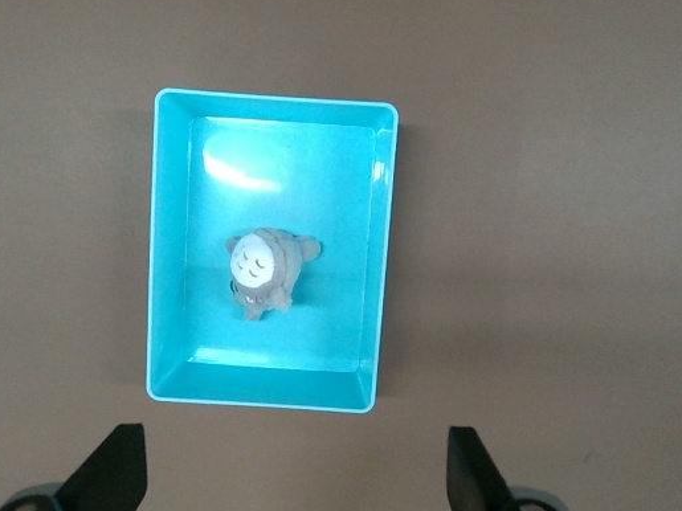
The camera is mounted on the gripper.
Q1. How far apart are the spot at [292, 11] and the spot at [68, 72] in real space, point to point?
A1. About 27.2 cm

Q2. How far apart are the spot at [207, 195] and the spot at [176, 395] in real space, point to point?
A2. About 23.3 cm

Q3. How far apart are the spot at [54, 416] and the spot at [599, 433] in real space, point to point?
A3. About 70.0 cm

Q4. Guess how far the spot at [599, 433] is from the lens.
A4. About 66.6 cm

